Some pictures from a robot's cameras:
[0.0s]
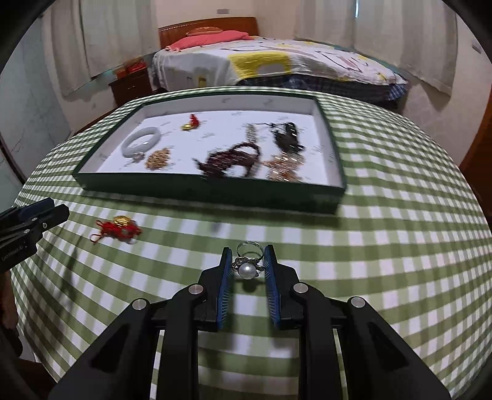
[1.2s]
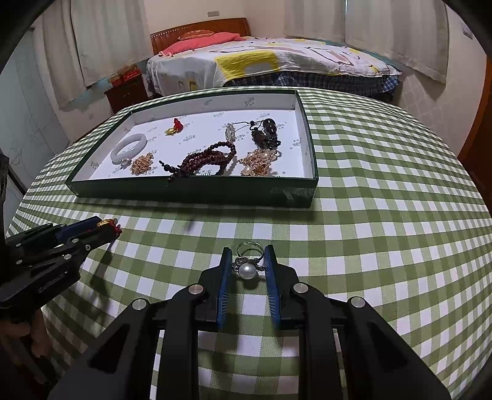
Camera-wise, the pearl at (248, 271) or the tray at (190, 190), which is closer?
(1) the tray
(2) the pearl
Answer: (2) the pearl
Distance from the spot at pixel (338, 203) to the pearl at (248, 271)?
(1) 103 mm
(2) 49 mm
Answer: (1) 103 mm
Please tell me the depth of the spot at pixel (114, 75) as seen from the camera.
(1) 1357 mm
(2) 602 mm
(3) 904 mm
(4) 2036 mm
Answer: (1) 1357 mm
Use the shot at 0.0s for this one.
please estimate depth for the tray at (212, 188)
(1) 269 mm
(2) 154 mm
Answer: (2) 154 mm
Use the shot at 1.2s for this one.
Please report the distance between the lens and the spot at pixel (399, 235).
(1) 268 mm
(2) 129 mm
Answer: (2) 129 mm
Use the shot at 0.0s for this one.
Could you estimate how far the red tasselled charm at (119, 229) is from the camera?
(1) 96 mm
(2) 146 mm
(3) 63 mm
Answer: (2) 146 mm
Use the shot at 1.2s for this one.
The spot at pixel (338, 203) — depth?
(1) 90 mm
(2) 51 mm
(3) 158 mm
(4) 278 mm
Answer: (3) 158 mm
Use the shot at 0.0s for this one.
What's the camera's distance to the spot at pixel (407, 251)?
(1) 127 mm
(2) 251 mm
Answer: (1) 127 mm
